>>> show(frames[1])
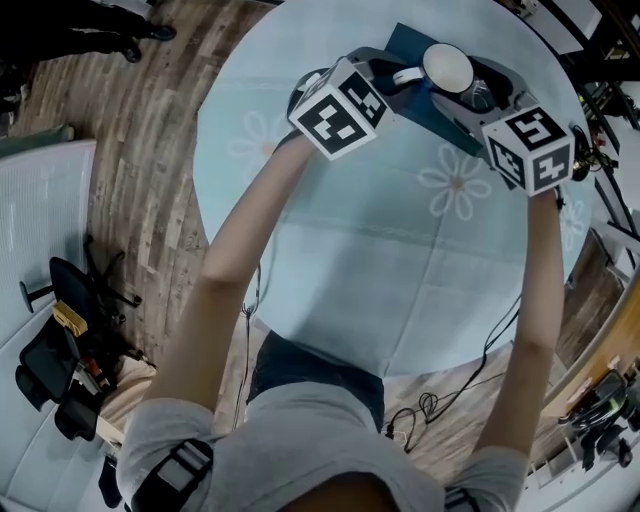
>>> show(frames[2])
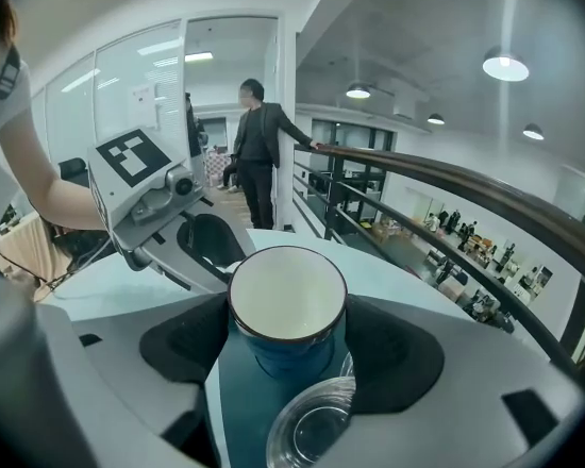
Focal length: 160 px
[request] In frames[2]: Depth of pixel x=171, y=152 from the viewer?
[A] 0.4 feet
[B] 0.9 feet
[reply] [A]
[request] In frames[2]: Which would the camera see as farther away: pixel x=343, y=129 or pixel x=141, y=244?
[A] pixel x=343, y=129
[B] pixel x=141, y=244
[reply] [A]
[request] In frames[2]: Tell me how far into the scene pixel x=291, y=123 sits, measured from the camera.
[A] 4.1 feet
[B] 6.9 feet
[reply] [A]
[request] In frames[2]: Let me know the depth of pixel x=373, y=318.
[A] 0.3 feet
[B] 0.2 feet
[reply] [B]
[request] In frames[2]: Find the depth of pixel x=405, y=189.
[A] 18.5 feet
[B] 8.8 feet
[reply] [A]
